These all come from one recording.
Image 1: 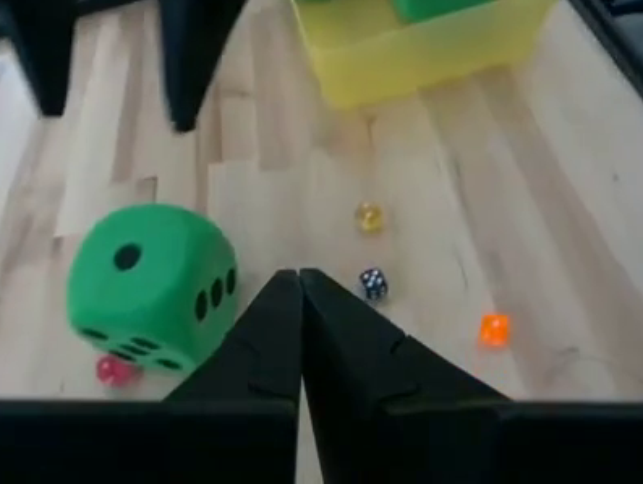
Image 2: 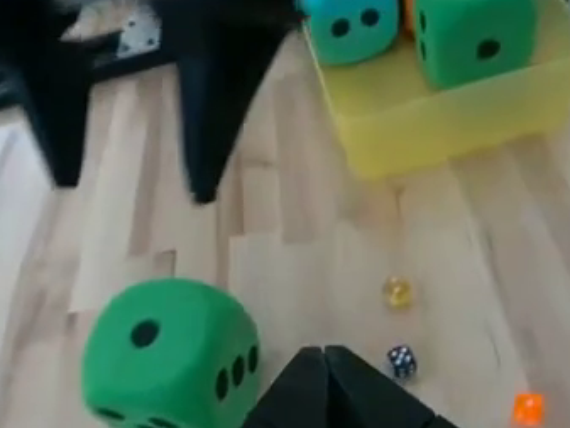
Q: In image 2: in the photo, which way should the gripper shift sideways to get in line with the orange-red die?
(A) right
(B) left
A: A
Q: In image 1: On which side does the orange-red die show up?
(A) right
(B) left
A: A
